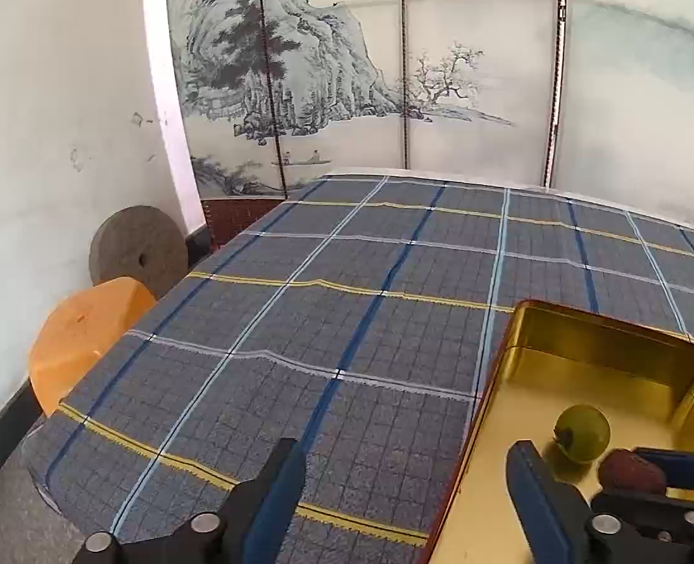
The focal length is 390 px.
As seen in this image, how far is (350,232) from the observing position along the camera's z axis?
0.49 m

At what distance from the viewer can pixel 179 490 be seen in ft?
0.70

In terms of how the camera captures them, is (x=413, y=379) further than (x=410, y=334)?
No

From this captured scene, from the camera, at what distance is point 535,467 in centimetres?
8.7

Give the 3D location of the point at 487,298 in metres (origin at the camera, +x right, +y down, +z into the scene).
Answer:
(0.130, 0.014, 0.347)

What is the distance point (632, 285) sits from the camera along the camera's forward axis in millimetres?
346

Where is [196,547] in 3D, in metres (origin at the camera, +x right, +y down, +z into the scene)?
(-0.033, 0.052, 0.062)

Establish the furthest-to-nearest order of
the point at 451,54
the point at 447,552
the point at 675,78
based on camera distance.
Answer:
the point at 451,54 → the point at 675,78 → the point at 447,552

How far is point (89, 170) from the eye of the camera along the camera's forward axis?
1243mm

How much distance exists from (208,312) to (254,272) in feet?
0.26

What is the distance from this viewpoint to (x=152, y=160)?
4.977 feet

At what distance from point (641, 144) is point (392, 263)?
784mm

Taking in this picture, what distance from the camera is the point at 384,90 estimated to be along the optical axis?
1.14m

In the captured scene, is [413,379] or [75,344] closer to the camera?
[413,379]

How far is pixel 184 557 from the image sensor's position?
5.9 cm

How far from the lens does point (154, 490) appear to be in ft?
0.70

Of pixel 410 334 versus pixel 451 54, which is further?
pixel 451 54

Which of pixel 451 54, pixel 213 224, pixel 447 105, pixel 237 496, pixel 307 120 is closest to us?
pixel 237 496

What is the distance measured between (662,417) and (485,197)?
429 mm

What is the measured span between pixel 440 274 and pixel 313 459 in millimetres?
233

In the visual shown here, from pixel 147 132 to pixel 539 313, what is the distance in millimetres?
1719

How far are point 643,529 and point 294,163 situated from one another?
146.9 centimetres

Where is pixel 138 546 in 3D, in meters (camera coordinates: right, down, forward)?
(-0.052, 0.058, 0.066)
